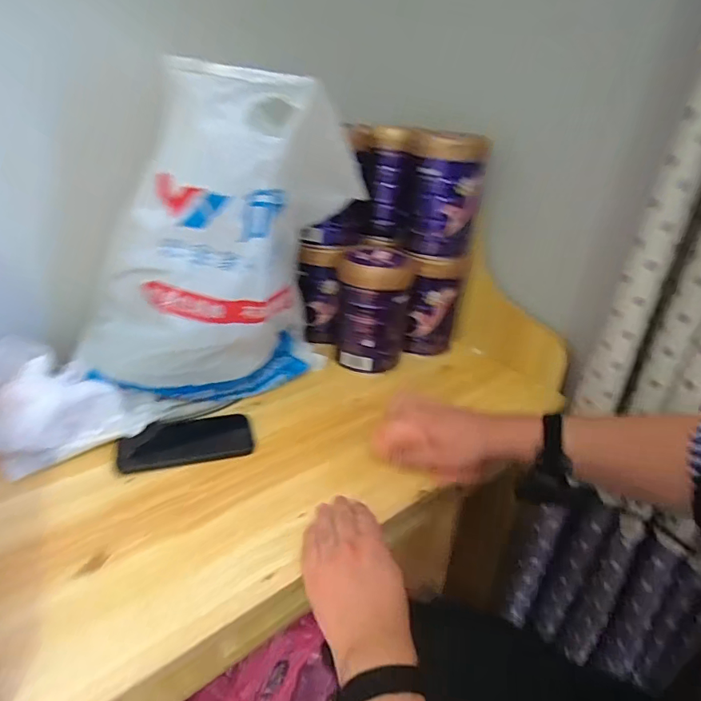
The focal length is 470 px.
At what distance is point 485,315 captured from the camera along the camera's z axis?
0.888 meters

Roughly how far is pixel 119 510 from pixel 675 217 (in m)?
0.702

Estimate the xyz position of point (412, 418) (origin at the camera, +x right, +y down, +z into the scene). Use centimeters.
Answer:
(8.1, 8.8, 61.1)

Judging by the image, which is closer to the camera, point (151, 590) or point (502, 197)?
point (151, 590)

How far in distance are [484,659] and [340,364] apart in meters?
0.470

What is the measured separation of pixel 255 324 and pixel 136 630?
35.0 centimetres

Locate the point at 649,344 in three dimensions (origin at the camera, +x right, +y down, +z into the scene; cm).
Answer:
(37.6, -0.8, 59.2)

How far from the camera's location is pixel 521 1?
0.367 m

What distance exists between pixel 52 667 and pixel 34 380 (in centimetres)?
31.3

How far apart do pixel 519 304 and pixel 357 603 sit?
62.9 centimetres

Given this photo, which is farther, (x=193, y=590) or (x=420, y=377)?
(x=420, y=377)

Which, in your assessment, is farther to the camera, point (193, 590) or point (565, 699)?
point (565, 699)

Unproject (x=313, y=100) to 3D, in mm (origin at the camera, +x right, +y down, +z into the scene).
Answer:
(-42, -283, 528)

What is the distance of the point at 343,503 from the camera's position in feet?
1.771

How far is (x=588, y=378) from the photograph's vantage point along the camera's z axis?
66.1 centimetres

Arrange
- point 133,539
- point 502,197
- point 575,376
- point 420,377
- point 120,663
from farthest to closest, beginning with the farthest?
point 575,376 > point 420,377 > point 502,197 > point 133,539 > point 120,663

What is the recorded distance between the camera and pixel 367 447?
645 mm

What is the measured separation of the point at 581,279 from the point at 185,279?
2.157 feet

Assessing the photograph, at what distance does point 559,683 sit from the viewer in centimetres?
58.7

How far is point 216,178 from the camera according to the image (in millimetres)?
547

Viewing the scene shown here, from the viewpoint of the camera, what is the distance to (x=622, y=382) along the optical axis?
62.3cm

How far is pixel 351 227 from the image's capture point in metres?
0.856

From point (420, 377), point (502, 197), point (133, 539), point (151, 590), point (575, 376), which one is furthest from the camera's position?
point (575, 376)
